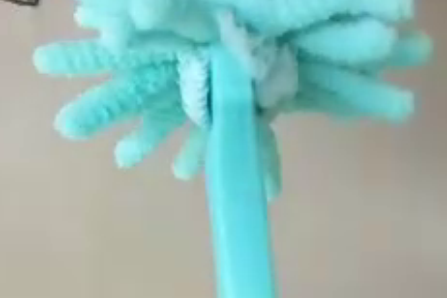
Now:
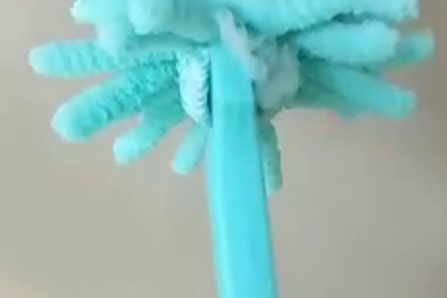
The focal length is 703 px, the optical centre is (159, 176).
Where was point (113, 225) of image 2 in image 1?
[49, 269]
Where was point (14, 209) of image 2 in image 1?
out of view
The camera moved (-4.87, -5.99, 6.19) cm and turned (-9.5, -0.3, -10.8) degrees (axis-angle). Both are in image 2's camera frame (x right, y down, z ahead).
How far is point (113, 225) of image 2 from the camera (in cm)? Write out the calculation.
In image 1: (49, 269)
Lens distortion: small
Without the rotation = (49, 269) rotated by (9.5, 0.3, 10.8) degrees = (49, 131)
Disparity in y = 131 - 225 = -94 px
Pixels from centre = 131 - 176 = -45 px
Depth = (focal length * move down - pixels from centre * move ahead) / disparity = (703 * (-5.99) - (-45) * 6.19) / (-94) = (-4210.97 - (-278.55)) / (-94) = -3932.42 / (-94) = 41.8 cm
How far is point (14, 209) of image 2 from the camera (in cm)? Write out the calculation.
In image 1: out of view, so can't triangulate
Depth by eye ≈ 47.0 cm
